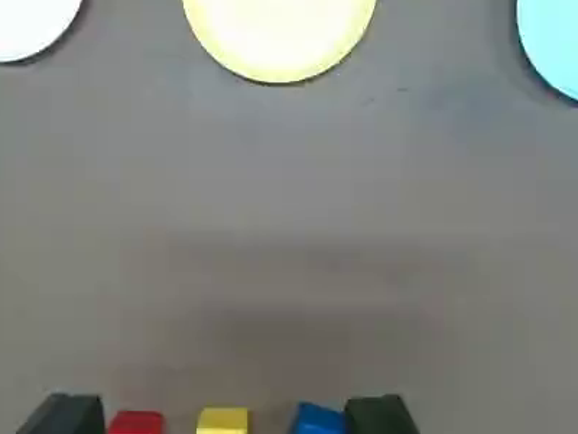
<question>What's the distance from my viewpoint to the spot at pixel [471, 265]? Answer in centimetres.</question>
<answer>57.9 centimetres</answer>
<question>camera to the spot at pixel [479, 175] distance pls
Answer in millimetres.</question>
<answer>566 millimetres</answer>
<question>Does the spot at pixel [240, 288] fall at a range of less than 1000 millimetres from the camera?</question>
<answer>Yep</answer>
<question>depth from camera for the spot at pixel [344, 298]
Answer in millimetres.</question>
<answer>583 millimetres</answer>
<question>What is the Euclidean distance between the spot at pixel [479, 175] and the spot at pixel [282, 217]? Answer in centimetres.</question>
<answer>20.0 centimetres</answer>
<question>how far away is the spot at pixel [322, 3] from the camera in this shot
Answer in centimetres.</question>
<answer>53.8 centimetres</answer>
